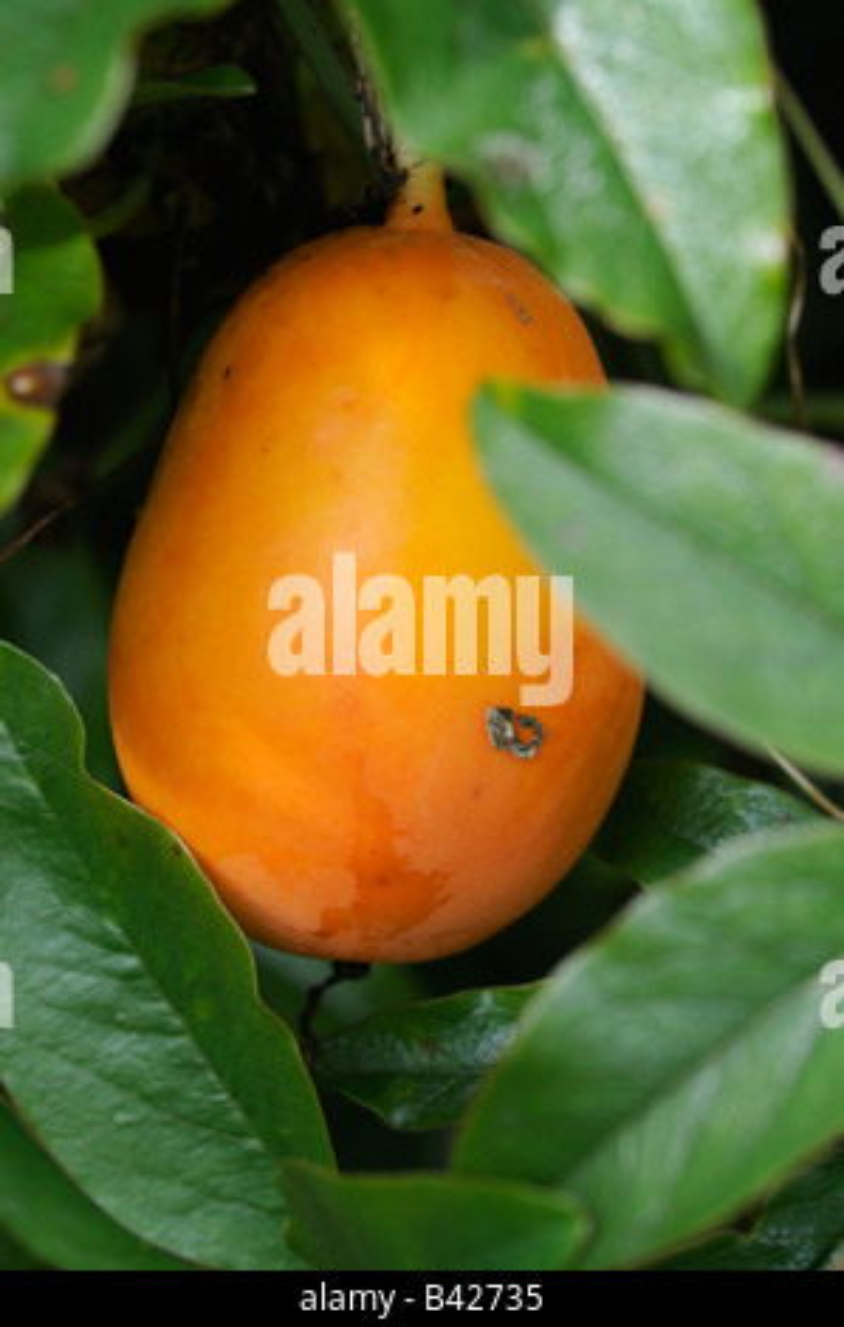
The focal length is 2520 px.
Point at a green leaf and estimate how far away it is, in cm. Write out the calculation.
Location: (430, 1221)
Edge pixels: (292, 1209), (585, 1235)
Apparent size = sqrt((585 - 292)**2 + (1235 - 1209)**2) = 294 px
True size ~ 2.1 cm
Depth = focal length * true size / apparent size = 2520 * 2.1 / 294 = 18.0 cm
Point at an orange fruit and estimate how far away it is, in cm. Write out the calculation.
Location: (410, 509)
Edge pixels: (359, 955), (410, 182)
Apparent size = sqrt((410 - 359)**2 + (955 - 182)**2) = 775 px
True size ~ 6.5 cm
Depth = focal length * true size / apparent size = 2520 * 6.5 / 775 = 21.1 cm
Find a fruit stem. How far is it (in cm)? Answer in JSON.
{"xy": [419, 196], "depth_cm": 22.1}
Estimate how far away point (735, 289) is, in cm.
17.0
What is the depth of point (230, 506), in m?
0.208
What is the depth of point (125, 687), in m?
0.219
